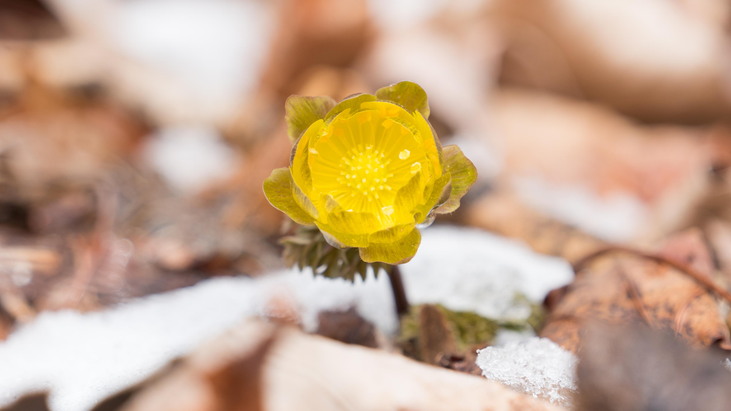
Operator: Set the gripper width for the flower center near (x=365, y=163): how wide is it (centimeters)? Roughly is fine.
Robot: I'd estimate 2 centimeters.
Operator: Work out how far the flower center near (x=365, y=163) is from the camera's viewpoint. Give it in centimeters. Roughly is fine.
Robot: The depth is 8 centimeters.
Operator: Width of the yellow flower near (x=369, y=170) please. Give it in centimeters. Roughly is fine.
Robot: Close to 3 centimeters.
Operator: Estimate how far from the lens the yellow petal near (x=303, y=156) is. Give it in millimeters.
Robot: 79 millimeters from the camera.
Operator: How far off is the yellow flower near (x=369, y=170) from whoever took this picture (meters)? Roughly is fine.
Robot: 0.08 meters from the camera.
